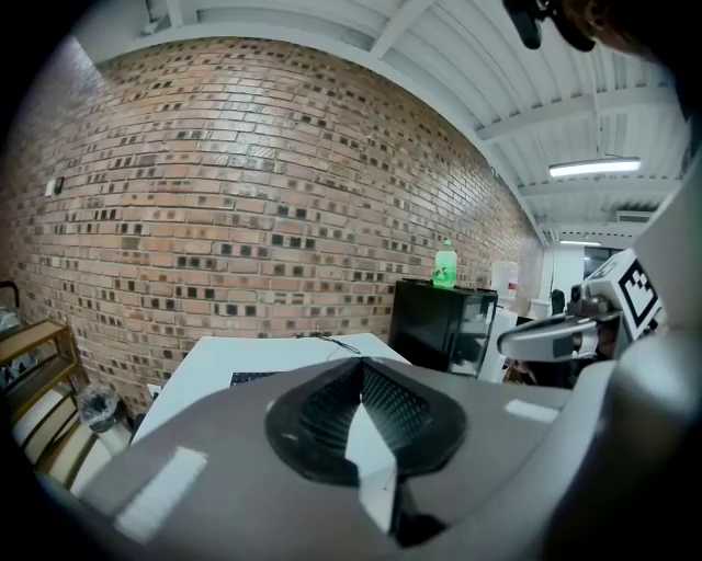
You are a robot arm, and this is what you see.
What is the depth value of point (351, 263)? (Unit: centimetres) Just the number. 77.2
What is the depth value of point (398, 194)? (Unit: centimetres) Just the number. 84.0
What is the depth value of point (281, 275)? (Unit: centimetres) Just the number. 64.6
What is the depth value of point (231, 142)? (Unit: centimetres) Just the number. 47.4
What is the depth value of point (500, 286)? (Unit: centimetres) Just the number. 117.1
